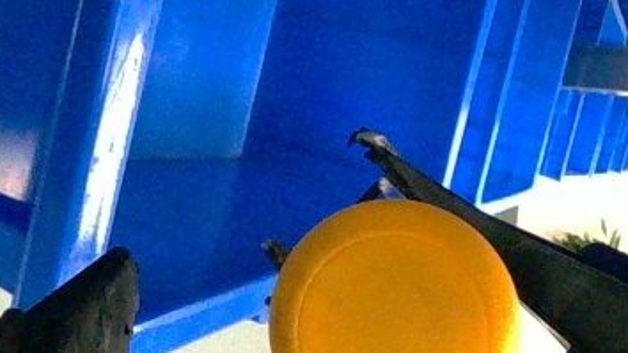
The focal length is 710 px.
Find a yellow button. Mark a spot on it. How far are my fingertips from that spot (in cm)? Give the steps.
Where the fingertips would meet: at (418, 271), depth: about 10.2 cm
Yellow button: at (394, 307), depth: about 10.9 cm
Forward = object depth - fingertip depth = 10.9 - 10.2 = 0.7 cm
Right of the fingertips: about -0.3 cm
Down from the fingertips: about 0.7 cm
Total distance = sqrt(forward^2 + right^2 + down^2) = sqrt(0.7^2 + (-0.3)^2 + 0.7^2) = 1.0 cm
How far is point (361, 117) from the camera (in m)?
0.571
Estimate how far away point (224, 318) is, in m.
0.290
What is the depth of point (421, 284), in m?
0.108
